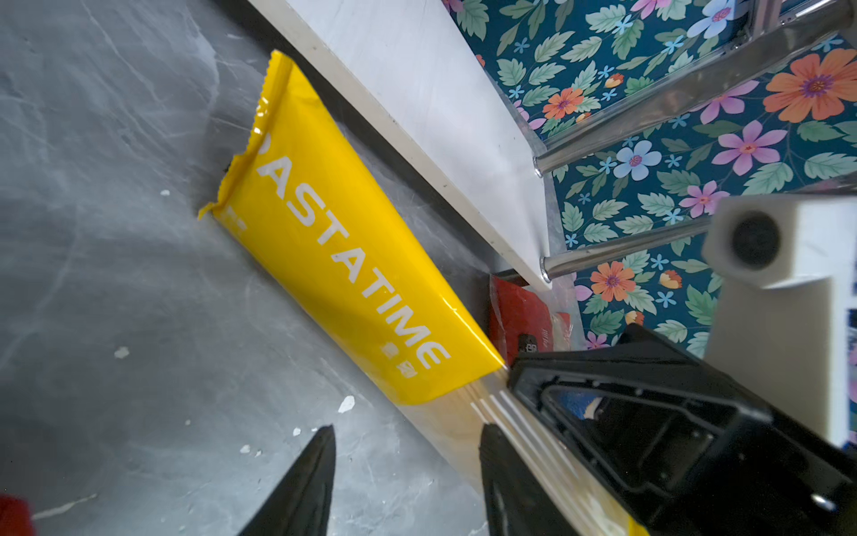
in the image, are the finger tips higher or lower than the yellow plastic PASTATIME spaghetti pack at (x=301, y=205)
lower
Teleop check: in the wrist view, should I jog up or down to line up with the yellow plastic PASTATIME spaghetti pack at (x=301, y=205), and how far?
up 5.3 cm
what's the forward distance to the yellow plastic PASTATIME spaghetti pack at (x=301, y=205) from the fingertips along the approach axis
about 7.1 cm
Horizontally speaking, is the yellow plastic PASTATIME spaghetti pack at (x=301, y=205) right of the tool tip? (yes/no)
no
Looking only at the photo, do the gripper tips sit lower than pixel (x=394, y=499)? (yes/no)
no
